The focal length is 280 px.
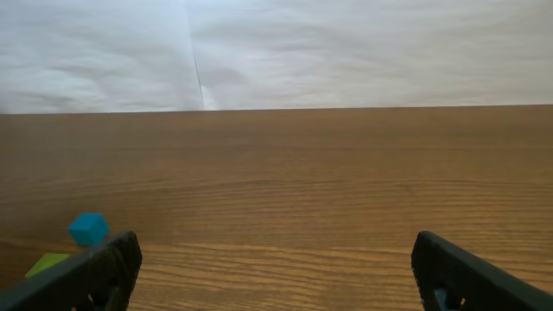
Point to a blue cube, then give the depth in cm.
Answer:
(88, 229), 31.9 cm

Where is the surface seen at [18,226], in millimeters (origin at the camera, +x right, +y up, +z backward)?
(-333, -88, -364)

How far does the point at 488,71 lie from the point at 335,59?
29.8 cm

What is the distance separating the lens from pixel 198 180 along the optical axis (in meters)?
0.429

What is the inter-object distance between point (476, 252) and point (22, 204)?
0.581 meters

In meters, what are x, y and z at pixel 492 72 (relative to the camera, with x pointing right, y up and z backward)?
(0.425, 0.170, -0.549)

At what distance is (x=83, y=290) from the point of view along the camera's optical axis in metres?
0.073

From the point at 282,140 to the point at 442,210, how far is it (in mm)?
277

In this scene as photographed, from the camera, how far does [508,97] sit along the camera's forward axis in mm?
574

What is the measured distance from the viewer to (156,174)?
0.447 metres

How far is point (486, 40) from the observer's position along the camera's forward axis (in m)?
0.518

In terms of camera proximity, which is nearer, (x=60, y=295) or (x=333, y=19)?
(x=60, y=295)

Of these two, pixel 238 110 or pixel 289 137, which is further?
pixel 238 110

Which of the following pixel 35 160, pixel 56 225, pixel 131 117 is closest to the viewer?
pixel 56 225

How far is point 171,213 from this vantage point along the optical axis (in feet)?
1.210

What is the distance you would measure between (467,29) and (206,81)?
516 mm

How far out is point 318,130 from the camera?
544 millimetres

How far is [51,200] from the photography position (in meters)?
0.406
